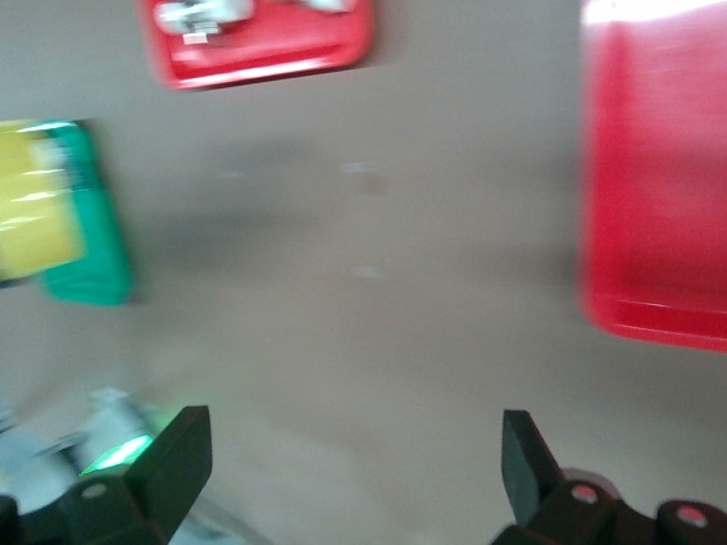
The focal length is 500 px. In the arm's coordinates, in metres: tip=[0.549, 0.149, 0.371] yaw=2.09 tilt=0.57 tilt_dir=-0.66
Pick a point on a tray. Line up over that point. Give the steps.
Tray: at (648, 301)
Spot straight below the gripper: (580, 191)
Offset right in the image ~ 0.072 m
Offset up in the image ~ -0.099 m
Image right, in the arm's axes = (cos(yaw), sin(yaw)) = (cos(2.09), sin(2.09)) = (-0.496, 0.868)
Image up, in the arm's axes = (-sin(yaw), cos(yaw)) = (-0.868, -0.496)
Move = offset right * image right + offset up * image up = 0.072 * (-0.496, 0.868) + (-0.099) * (-0.868, -0.496) = (0.050, 0.112) m
Target = tip + move = (0.549, 0.149) + (0.050, 0.112) = (0.599, 0.261) m
Distance to move = sqrt(0.050**2 + 0.112**2) = 0.123 m
Already lined up (within 0.02 m)? 0.123 >= 0.02, so no
